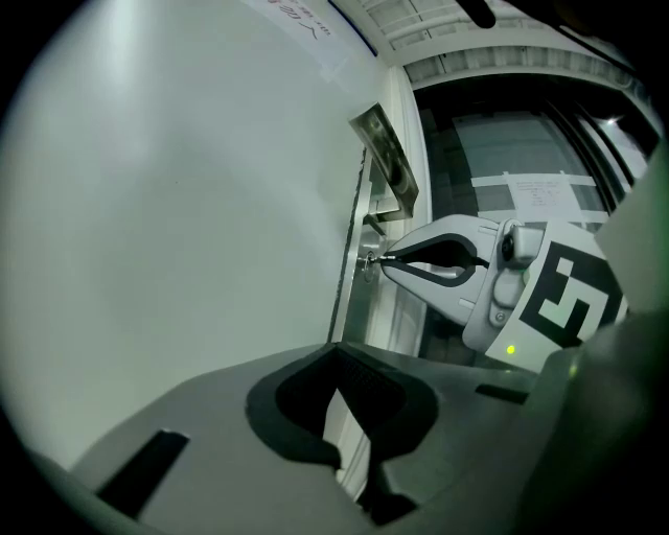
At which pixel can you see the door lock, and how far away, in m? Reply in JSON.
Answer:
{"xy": [368, 262], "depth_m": 0.185}

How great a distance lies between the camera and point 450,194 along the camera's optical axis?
0.47m

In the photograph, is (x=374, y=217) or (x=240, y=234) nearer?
(x=240, y=234)

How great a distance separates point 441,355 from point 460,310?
43.6 cm

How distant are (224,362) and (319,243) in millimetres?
118

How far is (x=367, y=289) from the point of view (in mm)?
188

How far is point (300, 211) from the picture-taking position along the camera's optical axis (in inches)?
4.95

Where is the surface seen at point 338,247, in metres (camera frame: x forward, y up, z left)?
(0.163, 0.021, -0.002)

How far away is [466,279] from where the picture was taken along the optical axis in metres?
0.11

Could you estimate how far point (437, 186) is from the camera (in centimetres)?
49.4

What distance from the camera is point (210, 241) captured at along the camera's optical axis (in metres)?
0.08

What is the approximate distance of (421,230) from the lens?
0.487 ft

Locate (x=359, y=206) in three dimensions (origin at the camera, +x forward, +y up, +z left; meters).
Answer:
(0.184, 0.074, -0.028)

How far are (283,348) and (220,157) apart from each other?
14.4 cm

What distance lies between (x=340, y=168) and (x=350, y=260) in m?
0.11

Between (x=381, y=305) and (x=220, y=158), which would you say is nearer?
(x=220, y=158)

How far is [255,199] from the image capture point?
3.77 inches

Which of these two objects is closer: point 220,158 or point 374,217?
point 220,158
